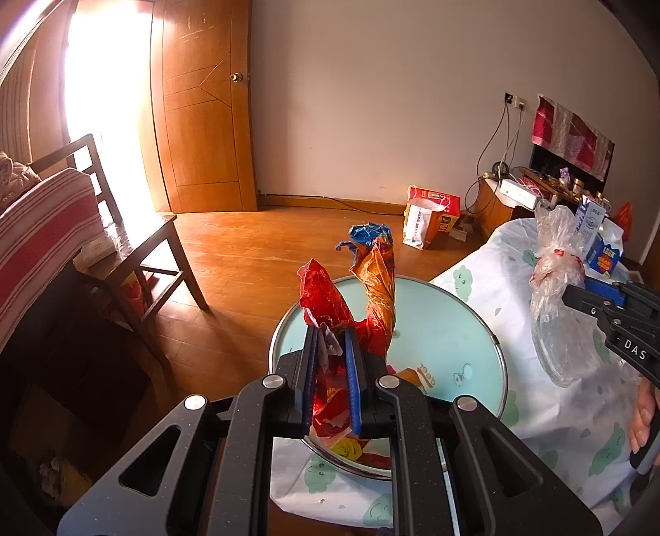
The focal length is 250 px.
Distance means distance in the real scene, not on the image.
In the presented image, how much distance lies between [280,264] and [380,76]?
130.7 centimetres

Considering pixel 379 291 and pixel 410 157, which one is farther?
pixel 410 157

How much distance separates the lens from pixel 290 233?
1540mm

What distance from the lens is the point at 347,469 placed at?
130 mm

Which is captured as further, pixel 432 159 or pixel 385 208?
pixel 385 208

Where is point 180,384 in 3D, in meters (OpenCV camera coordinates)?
(-0.551, 0.414, 0.748)

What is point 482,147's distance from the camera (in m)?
1.367

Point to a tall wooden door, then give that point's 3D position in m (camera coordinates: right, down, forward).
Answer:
(202, 107), at (-0.847, -1.083, 1.276)

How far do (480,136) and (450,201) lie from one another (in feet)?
1.799

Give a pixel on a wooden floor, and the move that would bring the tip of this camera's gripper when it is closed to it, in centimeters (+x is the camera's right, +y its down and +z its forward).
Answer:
(256,264), offset (-39.0, -7.0, 117.4)

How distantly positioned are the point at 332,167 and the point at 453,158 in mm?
848

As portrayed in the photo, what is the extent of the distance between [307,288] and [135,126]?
245.6cm

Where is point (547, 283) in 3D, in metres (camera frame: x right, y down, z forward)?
(0.201, 0.012, 0.172)

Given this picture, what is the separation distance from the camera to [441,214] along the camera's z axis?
136.2 centimetres

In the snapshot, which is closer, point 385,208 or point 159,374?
point 159,374

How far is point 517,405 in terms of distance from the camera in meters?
0.178

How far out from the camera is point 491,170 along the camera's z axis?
144.9cm

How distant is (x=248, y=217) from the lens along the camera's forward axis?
1.708 m

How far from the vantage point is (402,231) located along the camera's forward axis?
1602 millimetres
